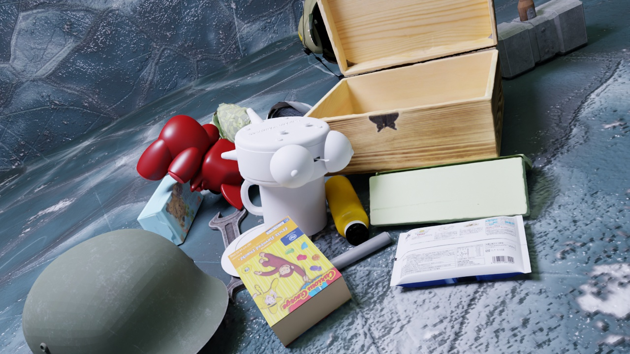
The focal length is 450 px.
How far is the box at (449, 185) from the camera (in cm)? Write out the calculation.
Edge pixels: (369, 198), (526, 184)
Real size ≈ 19.6 cm
Apparent size = √((526 − 369)² + (198 − 184)²) = 158 px
Depth = focal length × real size ÷ apparent size = 450 × 19.6 ÷ 158 = 55.8 cm
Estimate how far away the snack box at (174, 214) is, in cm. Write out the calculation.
Edge pixels: (187, 183), (161, 235)
Real size ≈ 11.0 cm
Apparent size = √((187 − 161)² + (235 − 183)²) = 58 px
Depth = focal length × real size ÷ apparent size = 450 × 11.0 ÷ 58 = 85.3 cm
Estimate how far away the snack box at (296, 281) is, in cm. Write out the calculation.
Edge pixels: (258, 235), (320, 320)
Real size ≈ 12.0 cm
Apparent size = √((320 − 258)² + (320 − 235)²) = 105 px
Depth = focal length × real size ÷ apparent size = 450 × 12.0 ÷ 105 = 51.4 cm
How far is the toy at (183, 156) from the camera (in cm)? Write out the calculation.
Edge pixels: (136, 168), (242, 203)
Real size ≈ 20.4 cm
Apparent size = √((242 − 136)² + (203 − 168)²) = 112 px
Depth = focal length × real size ÷ apparent size = 450 × 20.4 ÷ 112 = 82.0 cm
